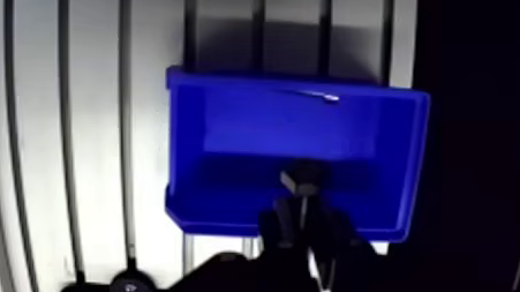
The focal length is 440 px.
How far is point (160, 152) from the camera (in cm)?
34.5
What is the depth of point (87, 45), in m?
0.320
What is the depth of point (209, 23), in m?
0.315
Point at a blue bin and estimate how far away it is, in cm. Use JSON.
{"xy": [253, 124], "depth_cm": 33.5}
